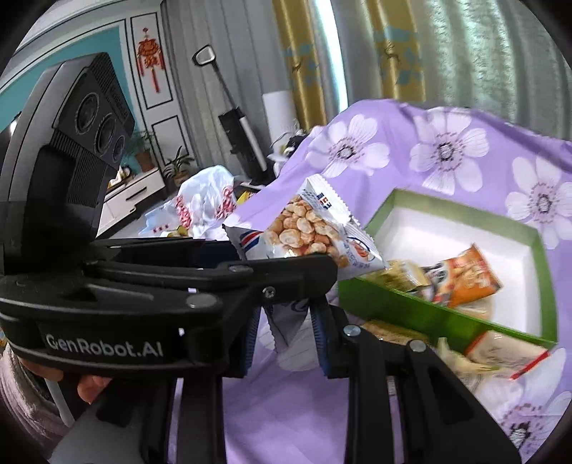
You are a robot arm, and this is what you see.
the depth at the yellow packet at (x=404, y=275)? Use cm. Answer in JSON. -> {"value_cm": 19.9}
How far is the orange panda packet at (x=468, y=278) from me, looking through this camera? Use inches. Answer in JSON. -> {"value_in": 6.3}
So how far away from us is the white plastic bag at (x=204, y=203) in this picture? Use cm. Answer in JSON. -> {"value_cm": 74.6}
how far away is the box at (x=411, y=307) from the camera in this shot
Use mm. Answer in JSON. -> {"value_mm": 164}
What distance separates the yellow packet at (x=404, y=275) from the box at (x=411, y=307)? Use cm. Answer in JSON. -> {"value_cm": 4.3}
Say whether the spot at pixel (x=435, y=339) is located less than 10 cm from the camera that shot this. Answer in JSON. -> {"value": false}
